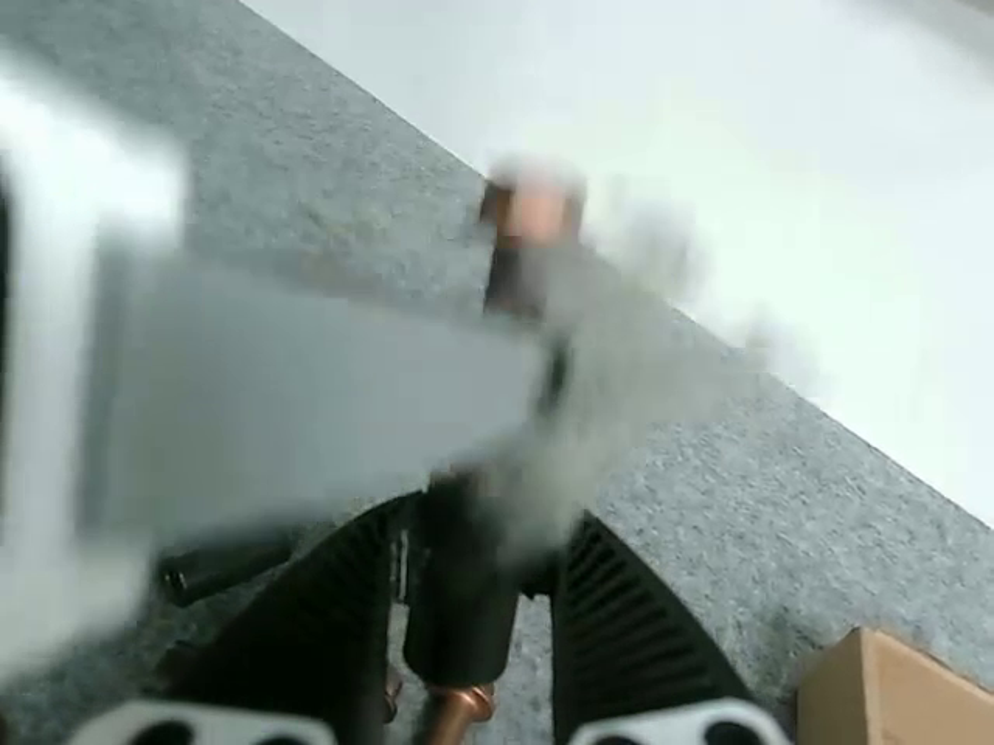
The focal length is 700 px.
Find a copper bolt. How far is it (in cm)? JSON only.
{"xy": [463, 706], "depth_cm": 19.4}
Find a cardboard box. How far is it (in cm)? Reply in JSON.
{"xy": [875, 691], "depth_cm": 21.7}
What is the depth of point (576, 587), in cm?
10.1
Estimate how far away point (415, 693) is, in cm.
20.2
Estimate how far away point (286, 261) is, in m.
0.331
